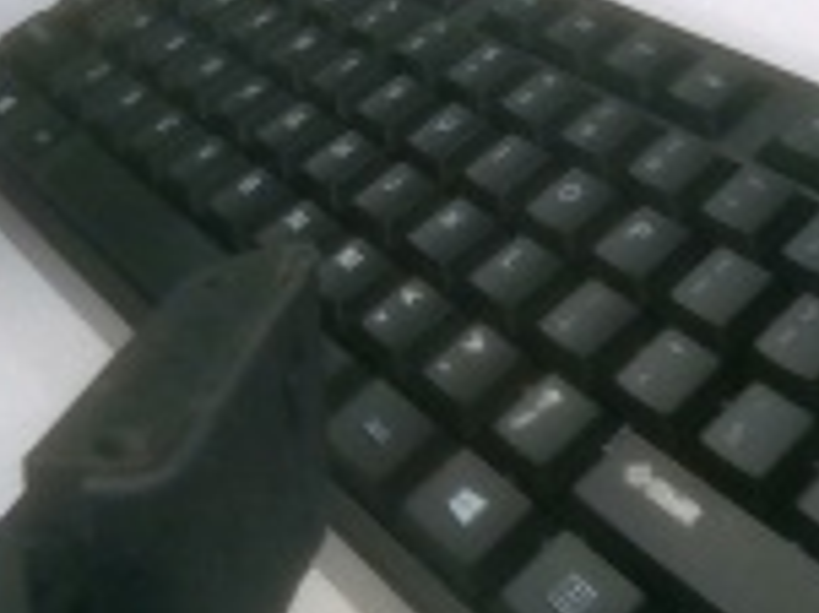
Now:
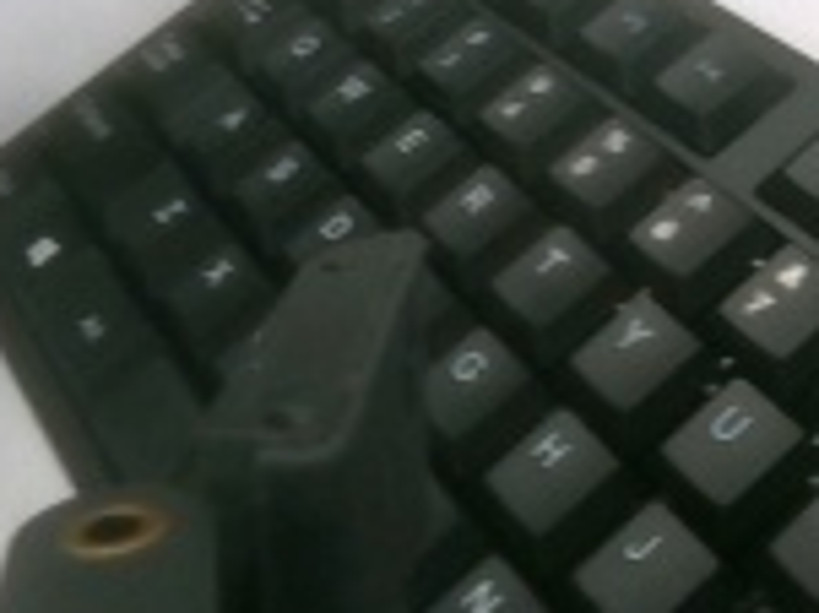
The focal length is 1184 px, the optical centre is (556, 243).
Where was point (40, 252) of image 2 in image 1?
[4, 105]
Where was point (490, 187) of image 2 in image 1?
[313, 35]
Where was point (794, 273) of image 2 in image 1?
[491, 53]
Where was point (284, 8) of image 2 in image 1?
out of view
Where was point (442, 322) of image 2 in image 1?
[279, 103]
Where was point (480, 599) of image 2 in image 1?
[298, 219]
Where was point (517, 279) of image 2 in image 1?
[327, 76]
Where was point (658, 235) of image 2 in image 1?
[414, 45]
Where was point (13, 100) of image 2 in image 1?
out of view
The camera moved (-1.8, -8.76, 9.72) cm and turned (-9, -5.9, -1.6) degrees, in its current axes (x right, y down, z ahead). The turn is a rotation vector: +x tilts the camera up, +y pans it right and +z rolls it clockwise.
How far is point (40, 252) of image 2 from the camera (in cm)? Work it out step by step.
Same point in image 1: (4, 105)
Lens distortion: small
With the camera's turn undone = (4, 105) rotated by (9, 5.9, 1.6) degrees = (138, -93)
Shift in y = -93 - 252 = -345 px
Pixels from centre = -93 - 243 = -336 px
Depth = (focal length · move down - pixels from centre · move ahead) / shift = (1184 · (-8.76) - (-336) · 9.72) / (-345) = (-10371.84 - (-3265.92)) / (-345) = -7105.92 / (-345) = 20.6 cm
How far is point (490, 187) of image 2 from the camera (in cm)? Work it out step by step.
Same point in image 1: (313, 35)
Lens distortion: small
With the camera's turn undone = (313, 35) rotated by (9, 5.9, 1.6) degrees = (439, -164)
Shift in y = -164 - 187 = -351 px
Pixels from centre = -164 - 243 = -407 px
Depth = (focal length · move down - pixels from centre · move ahead) / shift = (1184 · (-8.76) - (-407) · 9.72) / (-351) = (-10371.84 - (-3956.04)) / (-351) = -6415.8 / (-351) = 18.3 cm
